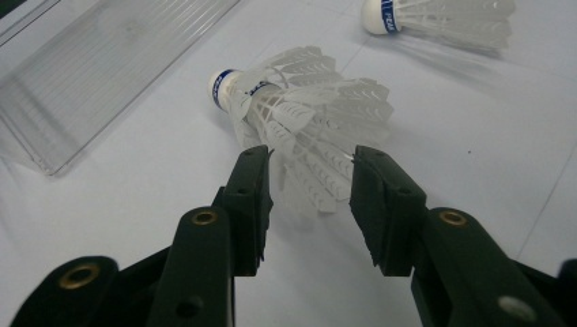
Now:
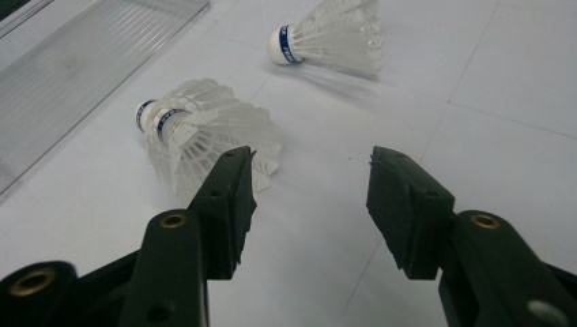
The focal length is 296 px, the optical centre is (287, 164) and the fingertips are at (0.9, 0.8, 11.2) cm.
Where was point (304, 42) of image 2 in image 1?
[414, 8]
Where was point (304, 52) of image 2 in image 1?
[410, 20]
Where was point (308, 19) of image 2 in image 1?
out of view
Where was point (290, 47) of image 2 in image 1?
[394, 13]
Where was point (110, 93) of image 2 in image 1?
[175, 60]
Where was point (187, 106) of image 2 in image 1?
[270, 79]
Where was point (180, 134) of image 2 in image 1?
[284, 114]
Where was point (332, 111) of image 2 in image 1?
[443, 93]
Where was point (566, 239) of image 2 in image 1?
out of view
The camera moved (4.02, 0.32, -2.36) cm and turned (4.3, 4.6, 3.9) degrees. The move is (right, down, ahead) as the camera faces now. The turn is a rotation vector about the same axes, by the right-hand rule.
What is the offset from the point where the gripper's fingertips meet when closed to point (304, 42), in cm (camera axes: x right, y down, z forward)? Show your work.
Match in image 1: (414, 8)
Lens distortion: small
With the camera's turn undone = (414, 8) rotated by (-4.3, -4.6, -3.9) degrees = (373, 32)
Parallax in x = 373 - 304 = 69 px
Pixels from centre = 373 - 287 = 86 px
Depth = (focal length × move right - pixels from centre × move ahead) / parallax = (296 × 4.02 - 86 × (-2.36)) / 69 = (1189.92 - (-202.96)) / 69 = 1392.88 / 69 = 20.2 cm
Right of the camera = (x - centre x) × depth / focal length = (304 - 287) × 20.2 / 296 = 1.2 cm
Down from the camera = (y - centre y) × depth / focal length = (42 - 164) × 20.2 / 296 = -8.3 cm
Offset = (right, down, depth) - fingertips = (1.2, -8.3, 20.2) - (0.9, 0.8, 11.2) = (0.3, -9.1, 9.0) cm
Would closing now pinch that exact spot? no
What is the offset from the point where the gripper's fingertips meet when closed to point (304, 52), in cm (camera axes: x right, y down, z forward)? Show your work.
Match in image 1: (410, 20)
Lens distortion: small
With the camera's turn undone = (410, 20) rotated by (-4.3, -4.6, -3.9) degrees = (371, 43)
Parallax in x = 371 - 304 = 67 px
Pixels from centre = 371 - 287 = 84 px
Depth = (focal length × move right - pixels from centre × move ahead) / parallax = (296 × 4.02 - 84 × (-2.36)) / 67 = (1189.92 - (-198.24)) / 67 = 1388.16 / 67 = 20.7 cm
Right of the camera = (x - centre x) × depth / focal length = (304 - 287) × 20.7 / 296 = 1.2 cm
Down from the camera = (y - centre y) × depth / focal length = (52 - 164) × 20.7 / 296 = -7.8 cm
Offset = (right, down, depth) - fingertips = (1.2, -7.8, 20.7) - (0.9, 0.8, 11.2) = (0.3, -8.6, 9.5) cm
Would closing now pinch that exact spot? no
